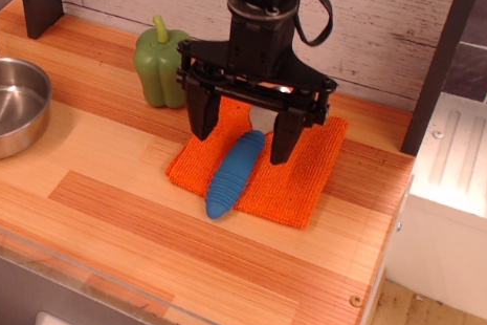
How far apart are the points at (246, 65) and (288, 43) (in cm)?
3.7
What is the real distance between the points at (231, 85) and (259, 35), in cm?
4.9
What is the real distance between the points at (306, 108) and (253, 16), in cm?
7.0
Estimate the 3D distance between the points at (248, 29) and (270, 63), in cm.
2.5
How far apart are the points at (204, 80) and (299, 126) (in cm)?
6.7
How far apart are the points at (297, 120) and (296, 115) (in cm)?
0.3
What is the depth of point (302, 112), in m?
0.38
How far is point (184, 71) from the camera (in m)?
0.42
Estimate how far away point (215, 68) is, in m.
0.42
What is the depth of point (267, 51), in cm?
37.1
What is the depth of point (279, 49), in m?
0.38
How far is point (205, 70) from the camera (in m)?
0.41
